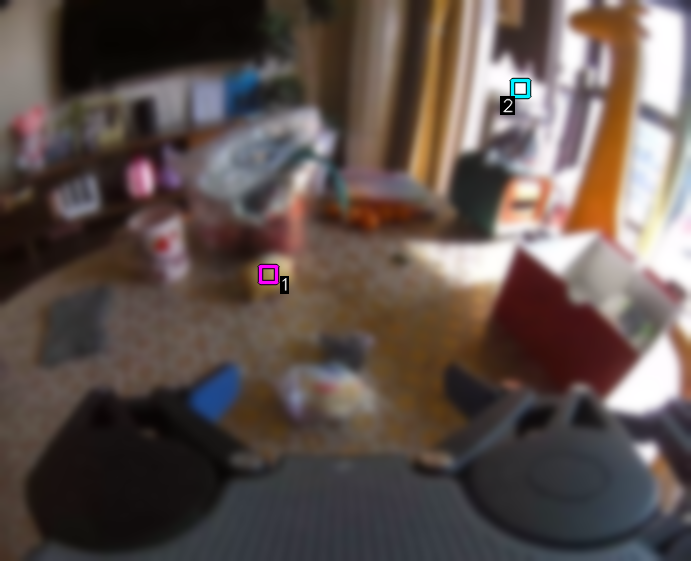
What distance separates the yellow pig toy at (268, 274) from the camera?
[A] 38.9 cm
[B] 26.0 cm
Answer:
[A]
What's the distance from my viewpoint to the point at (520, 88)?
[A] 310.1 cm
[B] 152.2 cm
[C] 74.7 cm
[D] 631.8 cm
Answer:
[B]
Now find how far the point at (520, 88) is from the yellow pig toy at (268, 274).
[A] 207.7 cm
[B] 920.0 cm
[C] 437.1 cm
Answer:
[A]
